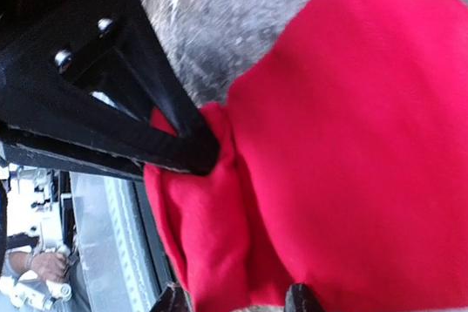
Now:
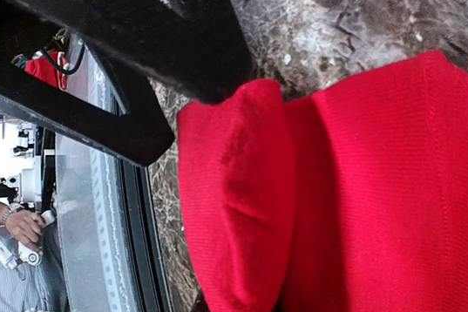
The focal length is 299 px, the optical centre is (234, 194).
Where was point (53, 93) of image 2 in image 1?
moved
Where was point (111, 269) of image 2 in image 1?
[131, 276]
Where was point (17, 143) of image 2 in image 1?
[34, 199]
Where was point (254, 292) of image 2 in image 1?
moved
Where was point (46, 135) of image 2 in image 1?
[61, 180]
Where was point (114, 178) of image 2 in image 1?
[126, 189]
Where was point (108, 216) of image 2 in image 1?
[124, 226]
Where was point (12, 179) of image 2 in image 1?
[33, 228]
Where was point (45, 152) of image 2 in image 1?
[62, 196]
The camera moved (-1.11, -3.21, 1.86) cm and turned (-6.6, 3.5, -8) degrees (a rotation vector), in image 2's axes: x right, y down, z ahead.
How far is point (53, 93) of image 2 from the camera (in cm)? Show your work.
Match in image 1: it moved, so can't triangulate
Depth: about 6.6 cm
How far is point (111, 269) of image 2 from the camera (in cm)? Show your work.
Match in image 1: (131, 276)
Lens distortion: too large to triangulate
Depth: about 22.5 cm
